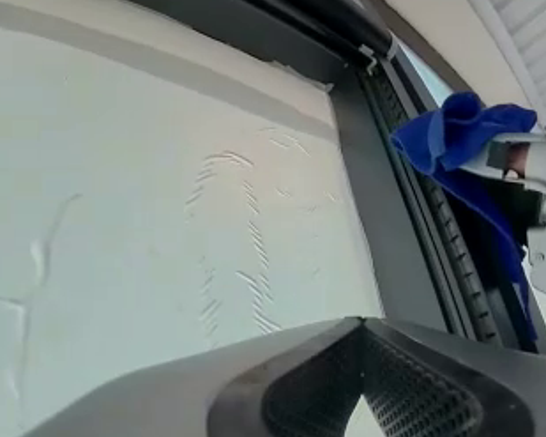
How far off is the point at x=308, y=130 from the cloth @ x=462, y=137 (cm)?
17.1
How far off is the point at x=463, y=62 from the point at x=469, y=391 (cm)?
176.0
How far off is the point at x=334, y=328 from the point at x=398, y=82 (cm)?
28.8
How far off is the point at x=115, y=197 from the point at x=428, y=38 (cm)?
150.9
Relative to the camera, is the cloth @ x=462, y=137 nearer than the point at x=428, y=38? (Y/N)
Y.
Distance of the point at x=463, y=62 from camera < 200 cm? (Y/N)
Y.
